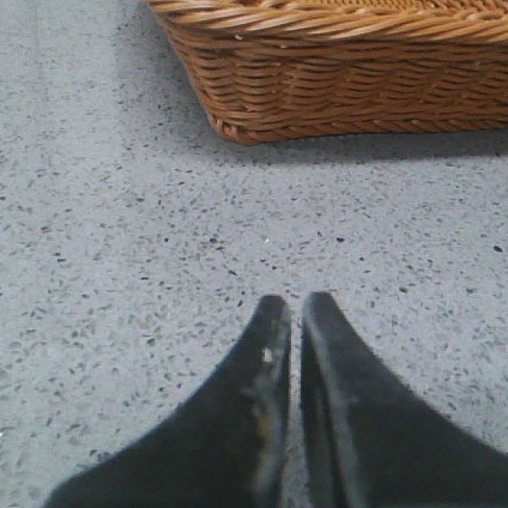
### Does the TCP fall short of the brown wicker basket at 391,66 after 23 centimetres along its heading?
no

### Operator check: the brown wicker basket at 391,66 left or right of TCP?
right

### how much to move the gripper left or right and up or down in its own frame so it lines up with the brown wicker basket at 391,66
right: 3.9 centimetres; up: 3.9 centimetres

